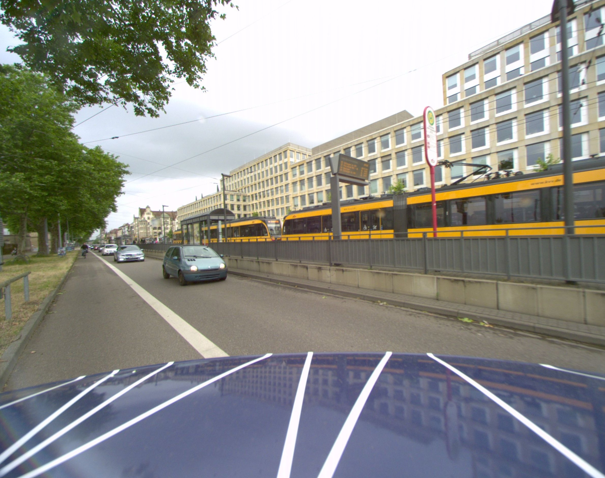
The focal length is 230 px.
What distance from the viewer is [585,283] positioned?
333cm

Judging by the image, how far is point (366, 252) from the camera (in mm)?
6170

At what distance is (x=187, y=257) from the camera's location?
10589mm

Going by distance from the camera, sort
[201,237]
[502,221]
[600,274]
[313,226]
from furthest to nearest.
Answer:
[313,226]
[201,237]
[502,221]
[600,274]

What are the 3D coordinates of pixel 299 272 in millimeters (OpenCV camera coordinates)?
(-69, 1145, 8038)

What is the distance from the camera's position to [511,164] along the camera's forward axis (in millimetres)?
32677

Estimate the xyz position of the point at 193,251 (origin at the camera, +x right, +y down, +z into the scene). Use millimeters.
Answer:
(-4263, 500, 9355)

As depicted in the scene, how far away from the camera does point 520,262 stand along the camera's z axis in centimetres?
385

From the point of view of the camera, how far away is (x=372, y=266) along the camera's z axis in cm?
602

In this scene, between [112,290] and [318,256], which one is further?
[112,290]

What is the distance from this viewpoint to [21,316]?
553 centimetres

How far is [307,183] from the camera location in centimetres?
5502

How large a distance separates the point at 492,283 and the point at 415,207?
30.7 feet

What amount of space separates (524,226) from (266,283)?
10.8 meters

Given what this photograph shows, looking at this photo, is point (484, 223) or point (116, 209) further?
point (116, 209)

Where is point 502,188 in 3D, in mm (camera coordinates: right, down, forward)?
(8807, -2209, 9832)

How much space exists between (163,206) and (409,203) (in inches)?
883

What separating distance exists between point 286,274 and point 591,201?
11371 millimetres

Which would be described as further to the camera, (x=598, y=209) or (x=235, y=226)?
(x=235, y=226)

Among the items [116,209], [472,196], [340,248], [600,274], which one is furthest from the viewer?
[116,209]

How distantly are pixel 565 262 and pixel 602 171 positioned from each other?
835 centimetres

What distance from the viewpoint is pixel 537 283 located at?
3730 millimetres

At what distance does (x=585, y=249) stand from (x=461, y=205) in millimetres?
11004
